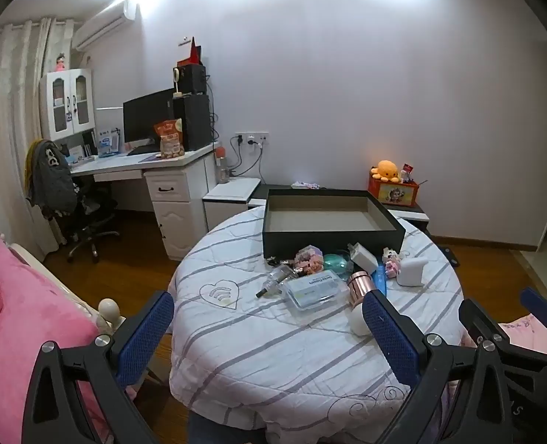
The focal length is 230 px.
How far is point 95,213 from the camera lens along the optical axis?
4.706 feet

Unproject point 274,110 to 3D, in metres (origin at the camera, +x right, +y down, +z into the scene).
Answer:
(0.015, -0.763, 1.434)

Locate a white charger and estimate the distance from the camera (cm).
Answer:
[364, 258], 37.0 cm

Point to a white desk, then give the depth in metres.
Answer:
[150, 164], 1.170 metres

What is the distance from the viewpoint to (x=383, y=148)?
56.02 inches

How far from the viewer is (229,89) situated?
54.87 inches

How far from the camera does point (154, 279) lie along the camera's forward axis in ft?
4.399

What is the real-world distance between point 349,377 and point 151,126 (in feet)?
5.993

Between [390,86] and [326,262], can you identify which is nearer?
[326,262]

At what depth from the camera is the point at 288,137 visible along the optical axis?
1.512 meters

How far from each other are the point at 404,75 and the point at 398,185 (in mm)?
797

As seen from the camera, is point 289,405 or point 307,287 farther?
point 307,287

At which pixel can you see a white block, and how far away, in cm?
(412, 271), 33.5 cm

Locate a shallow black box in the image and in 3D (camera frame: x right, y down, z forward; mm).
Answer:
(331, 219), at (143, -6, 555)

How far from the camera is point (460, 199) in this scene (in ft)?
4.719

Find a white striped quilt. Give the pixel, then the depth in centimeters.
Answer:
(257, 352), 25.4 centimeters

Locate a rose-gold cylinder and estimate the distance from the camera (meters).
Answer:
(360, 288), 0.312 meters

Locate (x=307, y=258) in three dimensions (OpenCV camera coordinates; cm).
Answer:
(6.0, 6.2, 38.8)

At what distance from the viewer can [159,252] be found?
5.228 feet

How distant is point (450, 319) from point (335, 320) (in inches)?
8.05

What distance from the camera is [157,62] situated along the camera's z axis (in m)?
1.324

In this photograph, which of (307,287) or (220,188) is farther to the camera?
(220,188)

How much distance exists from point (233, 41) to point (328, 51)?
659 mm
